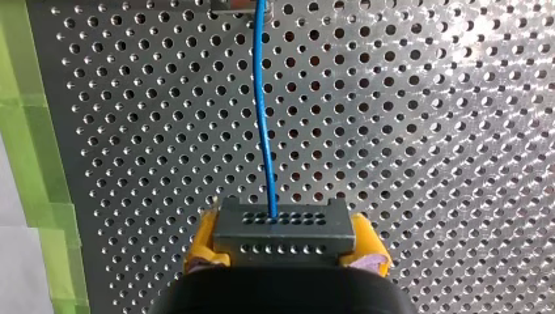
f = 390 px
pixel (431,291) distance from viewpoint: 38.3 cm.
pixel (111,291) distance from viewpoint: 40.4 cm.
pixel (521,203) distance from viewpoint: 35.1 cm.
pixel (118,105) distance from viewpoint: 34.6 cm.
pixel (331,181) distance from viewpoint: 35.5 cm.
